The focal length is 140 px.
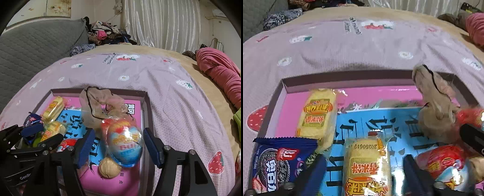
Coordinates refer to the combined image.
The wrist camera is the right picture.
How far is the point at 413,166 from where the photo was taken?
88 millimetres

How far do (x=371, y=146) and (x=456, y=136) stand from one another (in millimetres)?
102

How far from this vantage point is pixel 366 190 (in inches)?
3.75

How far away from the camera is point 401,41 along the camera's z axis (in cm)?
37.9

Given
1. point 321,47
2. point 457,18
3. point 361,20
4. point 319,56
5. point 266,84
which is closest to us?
point 266,84

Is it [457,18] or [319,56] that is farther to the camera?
[457,18]

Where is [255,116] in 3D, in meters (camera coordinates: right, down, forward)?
(-0.172, 0.022, 0.180)

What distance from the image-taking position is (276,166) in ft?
0.294

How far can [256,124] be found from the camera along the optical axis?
0.169m

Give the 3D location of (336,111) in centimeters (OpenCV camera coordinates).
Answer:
(-3.4, 1.6, 18.1)

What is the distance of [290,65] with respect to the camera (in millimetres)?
273

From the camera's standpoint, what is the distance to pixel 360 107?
0.650 feet

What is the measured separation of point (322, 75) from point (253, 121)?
132mm

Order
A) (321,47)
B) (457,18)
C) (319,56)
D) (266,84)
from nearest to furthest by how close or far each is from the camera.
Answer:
1. (266,84)
2. (319,56)
3. (321,47)
4. (457,18)

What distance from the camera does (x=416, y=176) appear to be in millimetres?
77

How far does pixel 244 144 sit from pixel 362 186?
174mm

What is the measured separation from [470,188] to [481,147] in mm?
38

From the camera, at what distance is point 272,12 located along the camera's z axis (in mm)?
819

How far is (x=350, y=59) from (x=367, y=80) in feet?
0.256

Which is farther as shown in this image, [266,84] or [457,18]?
[457,18]

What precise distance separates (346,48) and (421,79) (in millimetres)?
227

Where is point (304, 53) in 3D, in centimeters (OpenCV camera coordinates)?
(-13.8, -10.9, 31.0)

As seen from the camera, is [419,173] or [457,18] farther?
[457,18]
